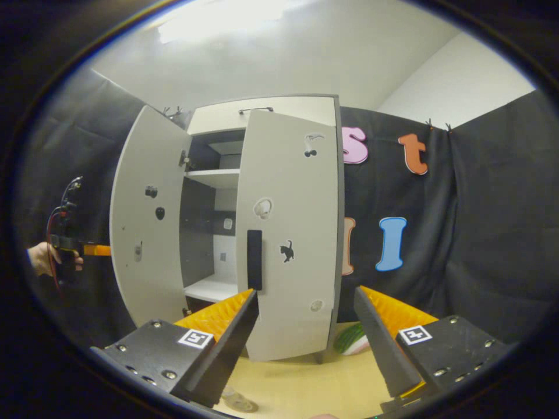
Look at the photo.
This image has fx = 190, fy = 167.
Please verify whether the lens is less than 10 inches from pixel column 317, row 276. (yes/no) no
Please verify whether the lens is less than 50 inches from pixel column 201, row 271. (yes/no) yes
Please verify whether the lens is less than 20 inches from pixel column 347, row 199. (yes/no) no
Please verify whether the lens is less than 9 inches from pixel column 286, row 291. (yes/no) no
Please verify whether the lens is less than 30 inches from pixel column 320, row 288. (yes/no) yes
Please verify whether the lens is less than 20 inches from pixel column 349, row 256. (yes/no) no
